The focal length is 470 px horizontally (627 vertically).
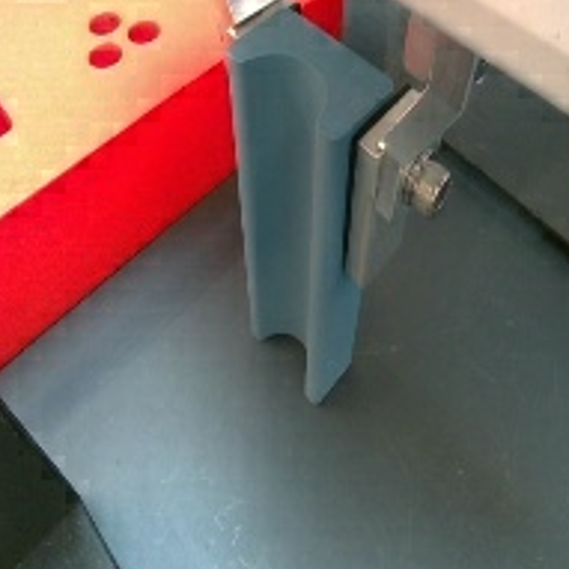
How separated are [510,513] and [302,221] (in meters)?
0.108

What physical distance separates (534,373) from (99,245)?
0.186 metres

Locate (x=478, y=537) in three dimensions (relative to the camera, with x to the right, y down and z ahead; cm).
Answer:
(6.7, 6.6, 15.9)

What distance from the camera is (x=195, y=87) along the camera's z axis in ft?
0.650

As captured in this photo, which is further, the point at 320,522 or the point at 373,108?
the point at 320,522

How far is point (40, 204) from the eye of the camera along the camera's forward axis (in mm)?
170

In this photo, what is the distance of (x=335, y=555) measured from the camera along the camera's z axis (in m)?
0.157

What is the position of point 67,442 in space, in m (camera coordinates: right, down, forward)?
(-0.082, 0.045, 0.177)

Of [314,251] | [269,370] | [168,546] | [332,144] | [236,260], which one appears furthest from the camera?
[236,260]

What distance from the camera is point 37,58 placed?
20.4 centimetres

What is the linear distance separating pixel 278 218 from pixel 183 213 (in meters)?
0.090

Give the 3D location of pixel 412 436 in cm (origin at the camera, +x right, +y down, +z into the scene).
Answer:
(4.9, 4.4, 17.6)

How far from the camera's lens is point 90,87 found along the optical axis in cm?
19.4

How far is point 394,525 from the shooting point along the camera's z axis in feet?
0.529

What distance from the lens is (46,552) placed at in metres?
0.152

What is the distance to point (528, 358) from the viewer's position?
0.626 feet

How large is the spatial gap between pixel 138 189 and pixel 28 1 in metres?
0.098

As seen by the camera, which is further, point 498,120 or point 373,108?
point 498,120

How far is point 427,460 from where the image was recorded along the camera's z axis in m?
0.172

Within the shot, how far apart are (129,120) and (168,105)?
0.017m

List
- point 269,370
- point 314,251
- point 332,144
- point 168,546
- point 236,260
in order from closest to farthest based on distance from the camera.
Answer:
1. point 332,144
2. point 314,251
3. point 168,546
4. point 269,370
5. point 236,260

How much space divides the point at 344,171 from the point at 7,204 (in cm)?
12.3

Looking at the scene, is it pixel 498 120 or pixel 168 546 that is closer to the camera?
pixel 168 546
